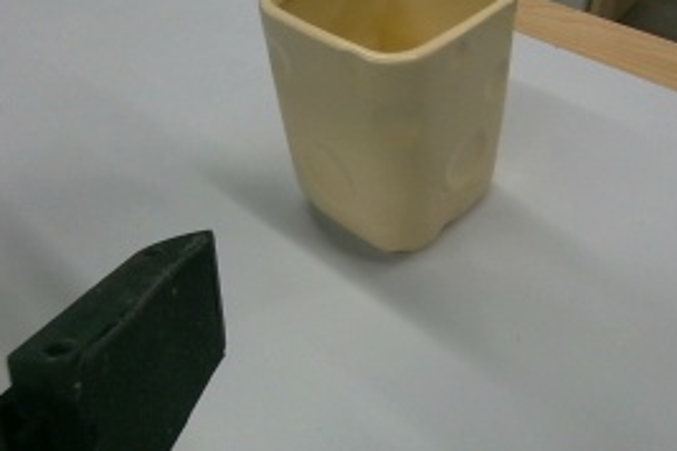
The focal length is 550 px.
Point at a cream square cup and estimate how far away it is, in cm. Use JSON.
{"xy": [389, 24], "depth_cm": 26.8}
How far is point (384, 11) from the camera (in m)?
0.263
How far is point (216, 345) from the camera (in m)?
0.093
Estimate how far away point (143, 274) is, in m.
0.077
